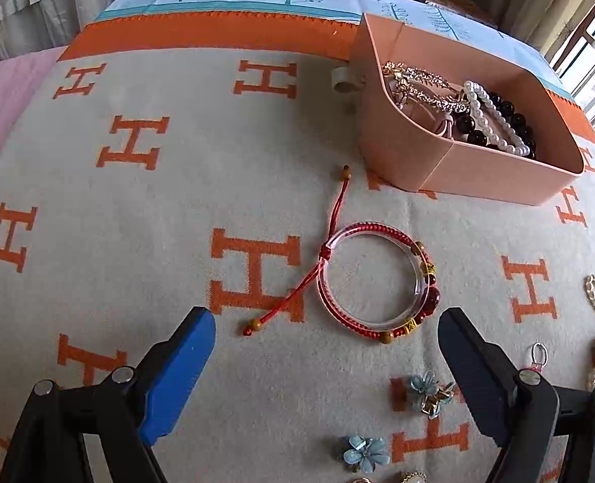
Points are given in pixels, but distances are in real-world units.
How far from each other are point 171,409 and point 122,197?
5.12 inches

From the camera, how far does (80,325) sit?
13.1 centimetres

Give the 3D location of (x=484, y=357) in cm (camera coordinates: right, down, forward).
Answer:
(5.4, 3.5, 7.5)

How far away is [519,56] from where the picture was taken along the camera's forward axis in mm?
306

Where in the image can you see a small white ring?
(344, 79)

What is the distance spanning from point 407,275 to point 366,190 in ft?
0.178

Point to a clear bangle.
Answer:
(376, 285)

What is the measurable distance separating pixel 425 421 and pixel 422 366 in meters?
0.029

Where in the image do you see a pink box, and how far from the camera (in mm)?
(457, 176), 164 mm

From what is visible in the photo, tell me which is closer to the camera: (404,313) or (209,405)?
(209,405)

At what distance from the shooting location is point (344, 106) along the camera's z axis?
0.204 metres

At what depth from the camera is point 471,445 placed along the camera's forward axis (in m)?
0.122

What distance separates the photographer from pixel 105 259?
5.76 inches

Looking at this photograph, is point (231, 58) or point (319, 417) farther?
point (231, 58)

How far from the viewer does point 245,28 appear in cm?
23.7

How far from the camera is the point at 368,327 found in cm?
14.5

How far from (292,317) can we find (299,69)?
0.599ft

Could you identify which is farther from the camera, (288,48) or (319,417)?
(288,48)

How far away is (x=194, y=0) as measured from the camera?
0.264 m

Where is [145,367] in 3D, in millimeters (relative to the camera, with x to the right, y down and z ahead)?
(-44, 37, 78)
